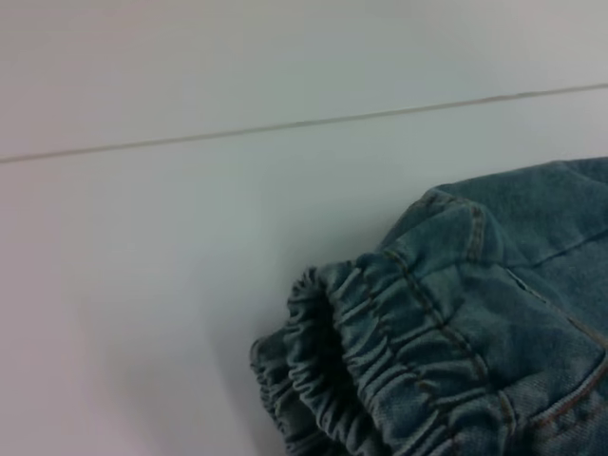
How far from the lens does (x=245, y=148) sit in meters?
0.33

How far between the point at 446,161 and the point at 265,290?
0.15 metres

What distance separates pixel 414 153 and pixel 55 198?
0.20 m

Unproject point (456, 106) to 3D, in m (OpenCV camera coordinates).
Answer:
(0.107, -0.083, 0.391)

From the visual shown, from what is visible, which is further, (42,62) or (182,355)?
(42,62)

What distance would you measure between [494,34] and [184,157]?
28.7cm

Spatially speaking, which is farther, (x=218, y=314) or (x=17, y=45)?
(x=17, y=45)

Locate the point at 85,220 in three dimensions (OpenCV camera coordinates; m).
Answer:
(-0.105, -0.005, 0.288)

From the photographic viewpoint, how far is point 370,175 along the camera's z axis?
337 millimetres

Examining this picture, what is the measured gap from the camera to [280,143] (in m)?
0.34

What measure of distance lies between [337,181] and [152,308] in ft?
0.41

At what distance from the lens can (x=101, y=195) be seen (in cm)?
29.9

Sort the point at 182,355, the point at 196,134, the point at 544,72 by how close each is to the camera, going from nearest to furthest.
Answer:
the point at 182,355 < the point at 196,134 < the point at 544,72

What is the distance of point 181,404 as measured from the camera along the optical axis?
247 millimetres

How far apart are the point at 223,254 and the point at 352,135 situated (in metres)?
0.12

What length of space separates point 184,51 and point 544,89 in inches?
10.07

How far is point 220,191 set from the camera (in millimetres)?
310

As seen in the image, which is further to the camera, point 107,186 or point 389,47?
point 389,47

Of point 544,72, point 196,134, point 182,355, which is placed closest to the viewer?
point 182,355

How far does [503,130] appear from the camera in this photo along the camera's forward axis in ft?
1.26

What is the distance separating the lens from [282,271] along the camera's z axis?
29.0 centimetres

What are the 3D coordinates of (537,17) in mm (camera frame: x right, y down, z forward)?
(204, -181, 497)

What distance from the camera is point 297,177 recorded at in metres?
0.33
